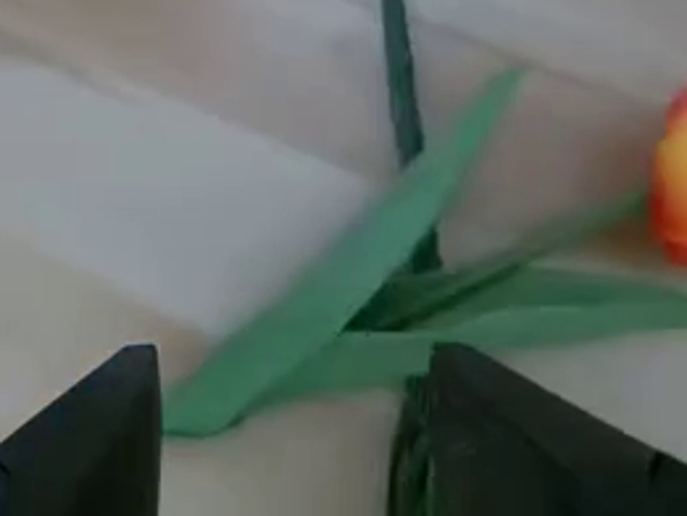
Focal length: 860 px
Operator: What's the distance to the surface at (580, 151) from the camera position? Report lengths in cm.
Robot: about 18.0 centimeters
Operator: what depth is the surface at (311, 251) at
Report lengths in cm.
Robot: about 18.4 centimeters
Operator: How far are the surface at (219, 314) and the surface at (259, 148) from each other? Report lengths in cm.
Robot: about 3.7 centimeters
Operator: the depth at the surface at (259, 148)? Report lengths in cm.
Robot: about 18.5 centimeters
